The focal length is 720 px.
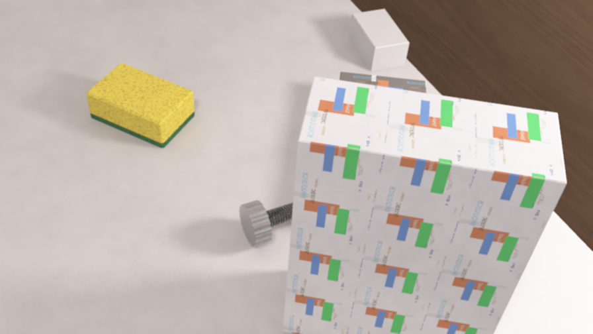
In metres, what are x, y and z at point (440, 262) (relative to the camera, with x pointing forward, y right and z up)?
(0.483, 0.097, -0.064)

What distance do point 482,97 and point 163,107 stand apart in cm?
65.9

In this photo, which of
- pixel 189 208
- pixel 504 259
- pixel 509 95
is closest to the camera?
pixel 504 259

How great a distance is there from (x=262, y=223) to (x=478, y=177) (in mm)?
239

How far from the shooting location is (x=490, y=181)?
0.421 metres

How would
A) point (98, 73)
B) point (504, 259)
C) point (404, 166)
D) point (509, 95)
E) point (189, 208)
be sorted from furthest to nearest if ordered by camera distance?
1. point (509, 95)
2. point (98, 73)
3. point (189, 208)
4. point (504, 259)
5. point (404, 166)

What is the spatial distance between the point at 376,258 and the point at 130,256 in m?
0.238

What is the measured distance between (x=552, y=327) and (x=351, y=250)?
219 mm

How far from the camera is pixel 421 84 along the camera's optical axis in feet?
2.465

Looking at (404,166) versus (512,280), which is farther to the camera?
(512,280)

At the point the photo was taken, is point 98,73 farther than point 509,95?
No

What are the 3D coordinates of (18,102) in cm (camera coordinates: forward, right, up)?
(74.9, -29.1, 6.8)

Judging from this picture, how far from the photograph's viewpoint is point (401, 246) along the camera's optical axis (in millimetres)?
477

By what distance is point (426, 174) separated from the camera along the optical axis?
426mm

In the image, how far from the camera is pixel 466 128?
43.9 centimetres

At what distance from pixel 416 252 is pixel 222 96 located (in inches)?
14.23

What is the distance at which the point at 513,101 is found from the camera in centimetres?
112.5

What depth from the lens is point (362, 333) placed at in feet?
1.838

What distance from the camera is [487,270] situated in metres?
0.480

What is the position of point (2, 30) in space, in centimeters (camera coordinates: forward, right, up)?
(83.3, -34.2, 15.9)

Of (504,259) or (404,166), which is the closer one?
(404,166)

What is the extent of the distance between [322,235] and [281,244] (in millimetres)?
162

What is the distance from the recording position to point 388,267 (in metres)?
0.496
